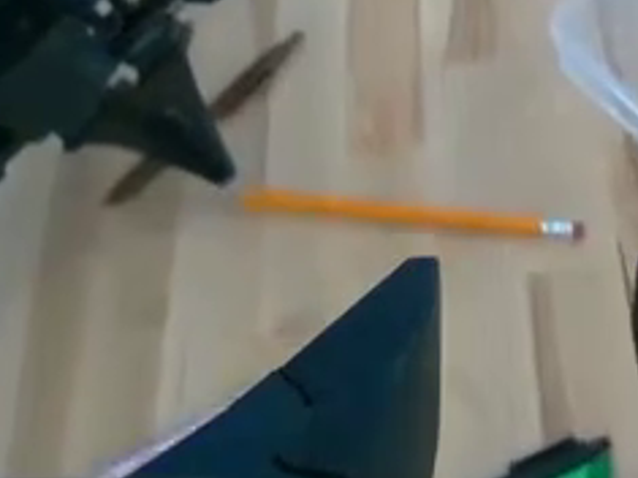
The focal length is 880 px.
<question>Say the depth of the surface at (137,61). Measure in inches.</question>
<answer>16.4 in</answer>
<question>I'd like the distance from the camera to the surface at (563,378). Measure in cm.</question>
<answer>37.8 cm</answer>
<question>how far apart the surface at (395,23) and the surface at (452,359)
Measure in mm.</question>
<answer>201 mm</answer>
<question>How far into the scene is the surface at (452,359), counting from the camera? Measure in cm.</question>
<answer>39.9 cm</answer>
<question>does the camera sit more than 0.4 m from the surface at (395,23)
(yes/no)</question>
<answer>yes</answer>
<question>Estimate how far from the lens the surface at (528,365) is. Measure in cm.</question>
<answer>38.6 cm</answer>
